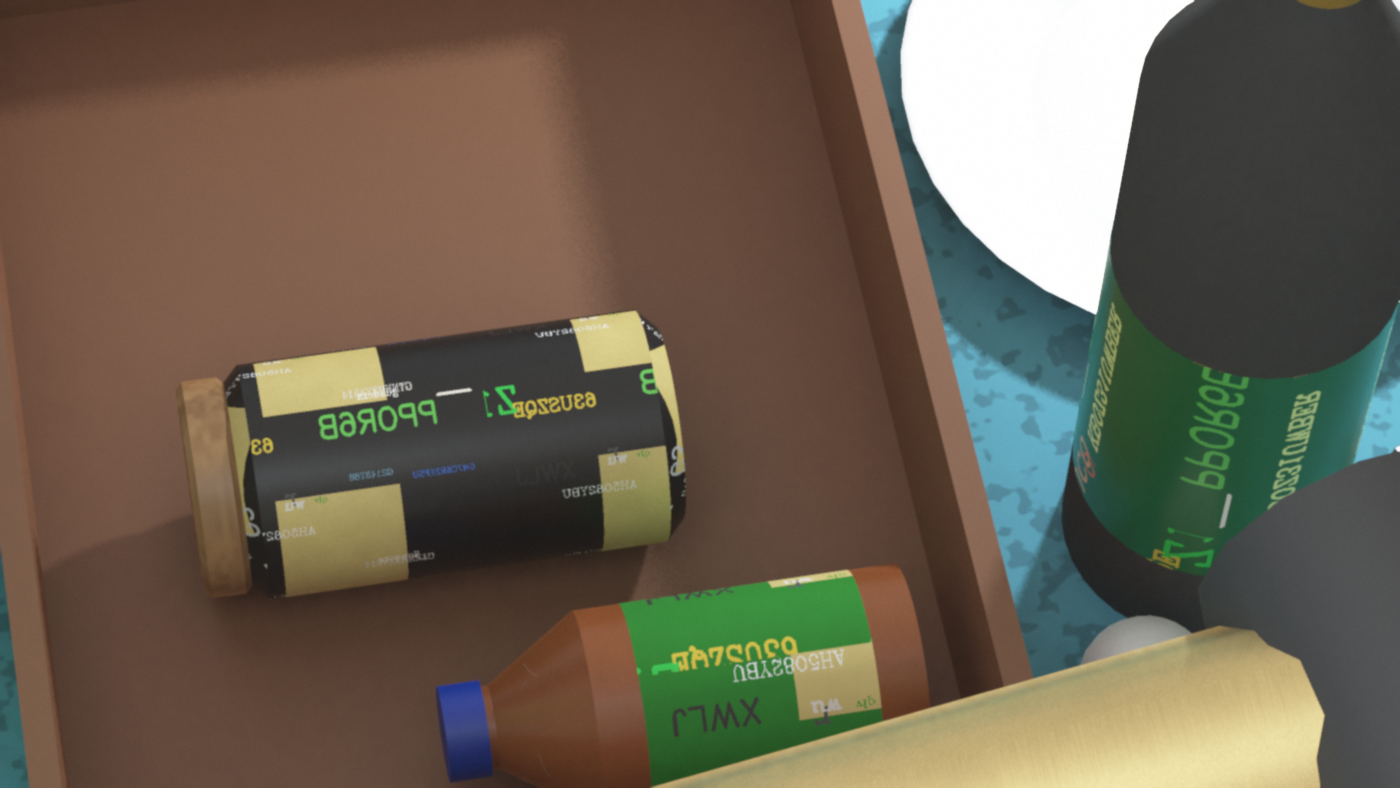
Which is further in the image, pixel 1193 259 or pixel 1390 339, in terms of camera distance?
pixel 1390 339

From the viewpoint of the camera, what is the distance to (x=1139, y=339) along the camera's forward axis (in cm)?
135.4

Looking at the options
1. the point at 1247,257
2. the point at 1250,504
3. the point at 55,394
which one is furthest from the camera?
the point at 55,394

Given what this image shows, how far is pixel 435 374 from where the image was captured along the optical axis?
1.423m

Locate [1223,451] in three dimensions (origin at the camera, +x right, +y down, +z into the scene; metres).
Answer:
(0.157, 0.017, 1.373)

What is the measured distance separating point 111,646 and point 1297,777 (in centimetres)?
58.7

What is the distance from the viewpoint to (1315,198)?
4.160 ft

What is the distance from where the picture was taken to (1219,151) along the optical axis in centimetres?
126.9

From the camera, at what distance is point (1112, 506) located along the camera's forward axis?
143.0cm

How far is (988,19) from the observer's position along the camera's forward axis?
1.586m

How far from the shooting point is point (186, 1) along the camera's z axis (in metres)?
1.591

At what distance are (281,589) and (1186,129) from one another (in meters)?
0.336

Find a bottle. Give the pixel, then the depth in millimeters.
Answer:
(692,682), 1381 millimeters

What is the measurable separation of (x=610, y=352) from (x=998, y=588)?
5.68 inches

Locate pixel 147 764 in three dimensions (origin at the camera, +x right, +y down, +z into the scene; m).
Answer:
(-0.173, 0.116, 1.430)

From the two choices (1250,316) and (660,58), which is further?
(660,58)

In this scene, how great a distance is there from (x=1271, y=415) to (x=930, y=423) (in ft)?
0.412

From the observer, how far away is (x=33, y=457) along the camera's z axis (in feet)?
4.887
